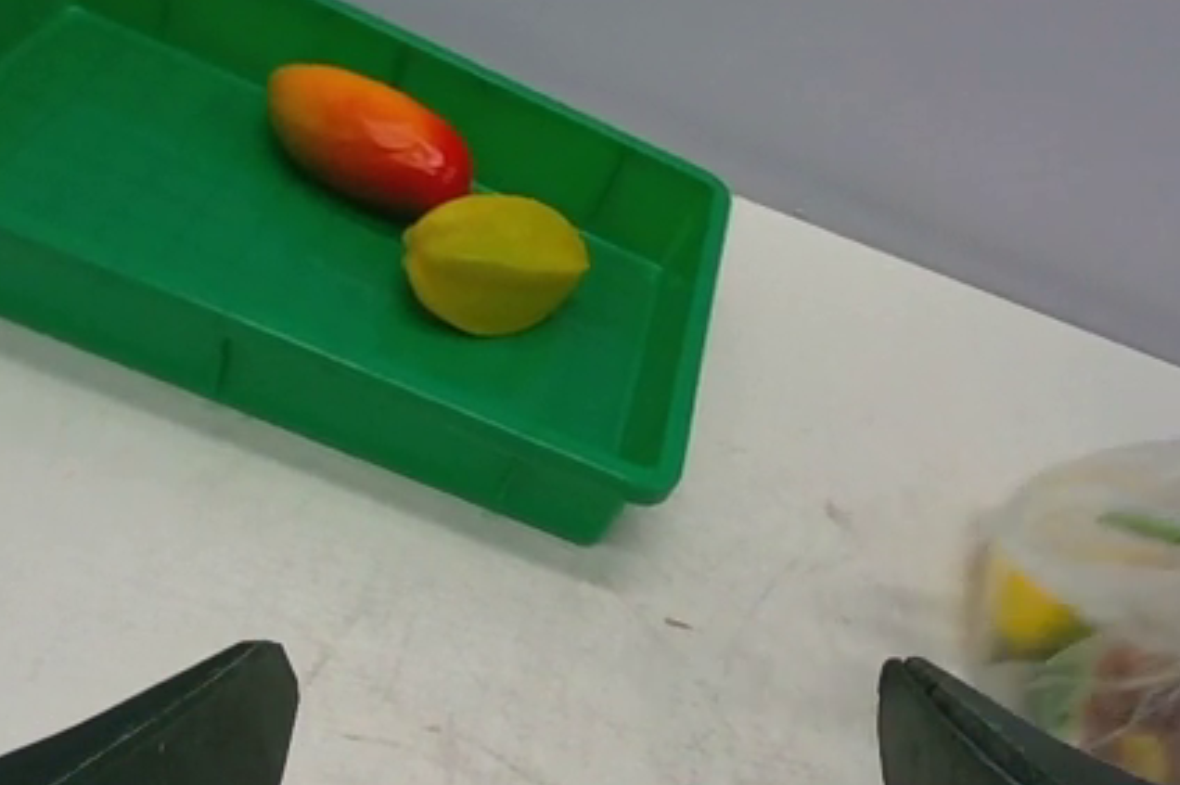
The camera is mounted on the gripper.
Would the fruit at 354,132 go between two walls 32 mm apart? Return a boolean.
false
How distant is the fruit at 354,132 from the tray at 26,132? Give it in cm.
Estimated: 14.9 cm.
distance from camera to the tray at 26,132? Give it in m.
It's about 0.500 m away.
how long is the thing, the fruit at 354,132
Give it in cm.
10.4 cm or so.
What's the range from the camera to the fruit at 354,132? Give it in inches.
Roughly 20.4 in from the viewpoint.
